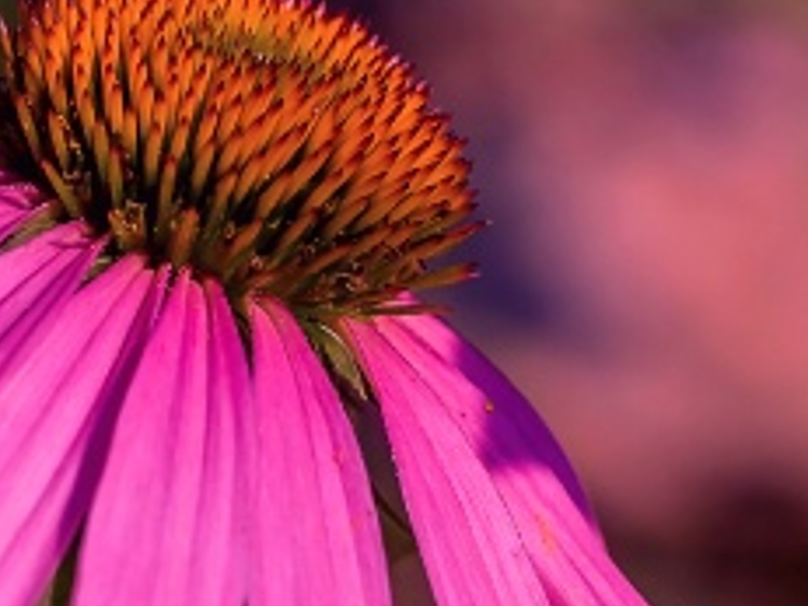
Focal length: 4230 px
point column 162, row 597 camera distance	0.228m
camera depth of point column 26, row 281	0.253m
the flower disc florets z-depth	0.280m
the flower disc florets at column 232, row 134 ↔ point column 26, row 281 distance	0.031m
estimated depth of point column 372, row 222	0.283m
3D dist point column 162, row 597 to point column 372, row 222	0.061m
